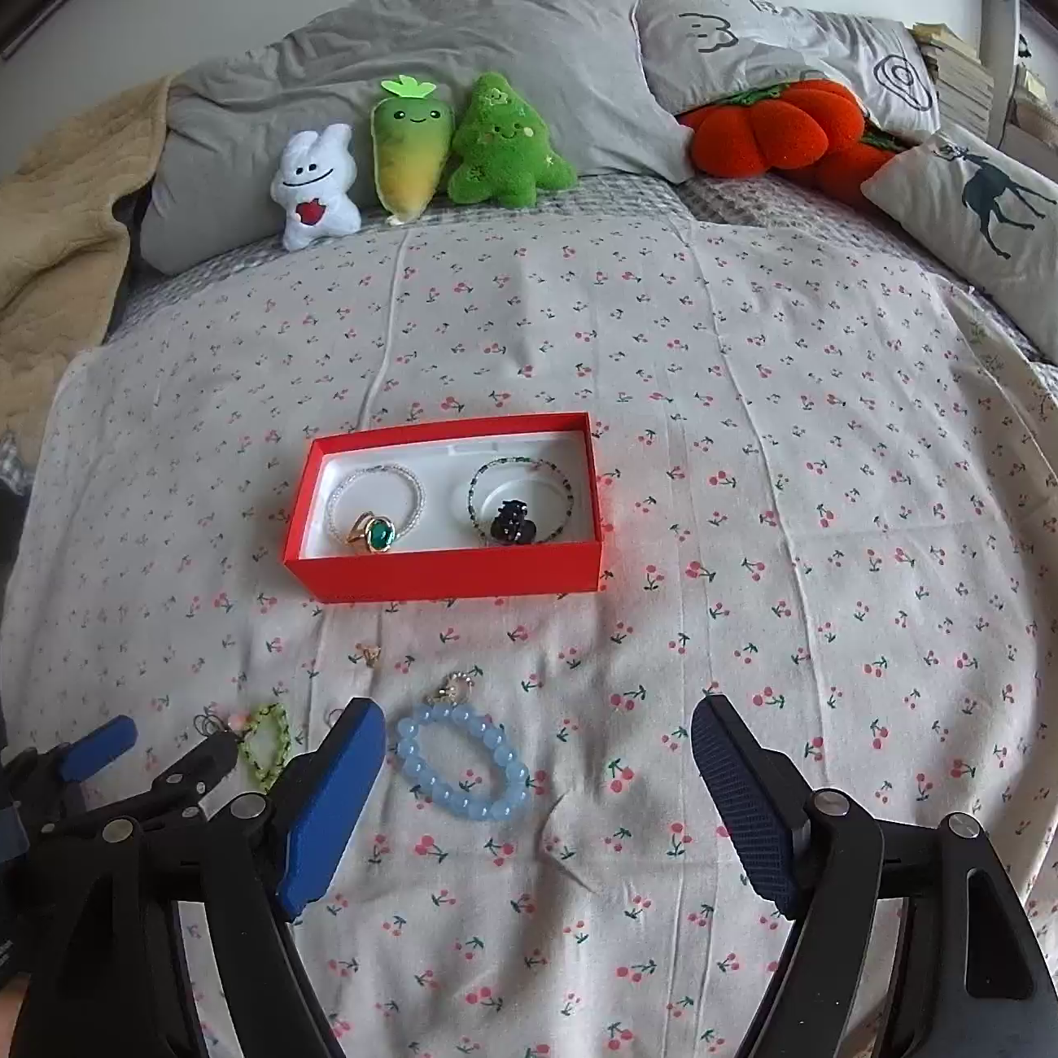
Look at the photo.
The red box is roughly 0.109 metres across.
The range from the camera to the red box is 0.271 metres.
